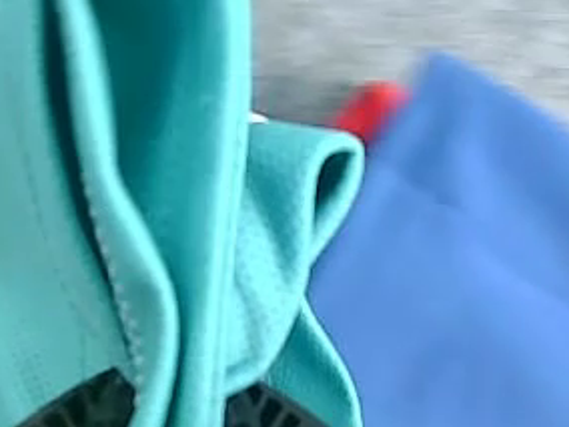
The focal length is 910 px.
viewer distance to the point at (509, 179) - 27.8 centimetres
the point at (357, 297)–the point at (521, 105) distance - 7.8 centimetres
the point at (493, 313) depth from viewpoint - 27.3 centimetres
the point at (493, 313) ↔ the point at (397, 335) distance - 3.0 centimetres
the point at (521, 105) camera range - 27.9 centimetres
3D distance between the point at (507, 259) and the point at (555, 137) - 4.0 centimetres
